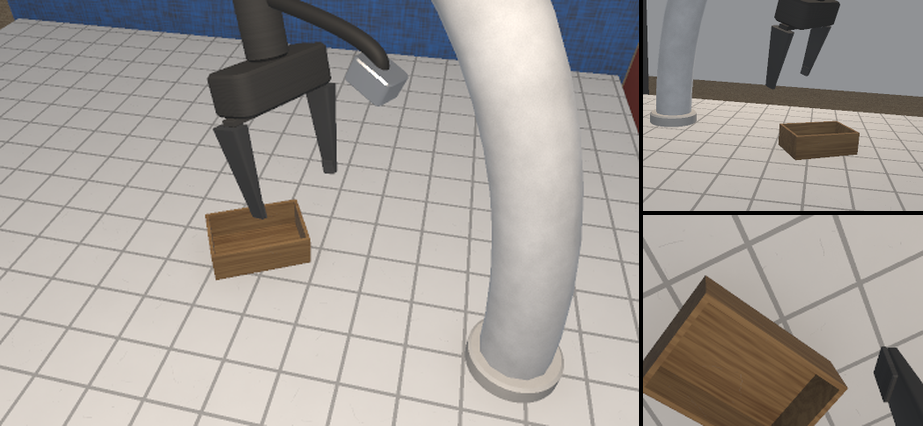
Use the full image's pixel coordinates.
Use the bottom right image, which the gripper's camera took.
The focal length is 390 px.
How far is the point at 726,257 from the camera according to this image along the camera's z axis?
24.9 centimetres

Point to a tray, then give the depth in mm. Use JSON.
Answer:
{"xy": [739, 374], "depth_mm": 279}

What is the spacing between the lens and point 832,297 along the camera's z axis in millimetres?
274

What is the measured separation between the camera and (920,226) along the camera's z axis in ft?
0.875

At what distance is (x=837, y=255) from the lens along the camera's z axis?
263 mm

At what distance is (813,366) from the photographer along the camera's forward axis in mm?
247
